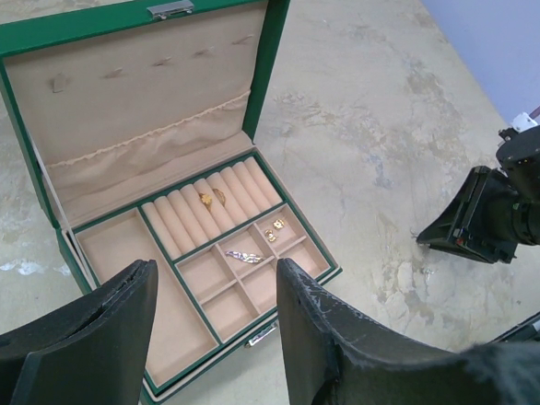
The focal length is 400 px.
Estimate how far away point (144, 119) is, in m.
0.339
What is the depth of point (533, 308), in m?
0.556
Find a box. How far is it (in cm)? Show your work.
Pixel: (134, 77)
Edge pixels: (133, 1), (201, 374)
Size in the image = √((201 − 133)² + (374 − 1)²) = 379 px
Real size ≈ 28.8 cm
Distance = focal length × real size / size in the image = 400 × 28.8 / 379 = 30.4 cm
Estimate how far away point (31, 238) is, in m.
0.387
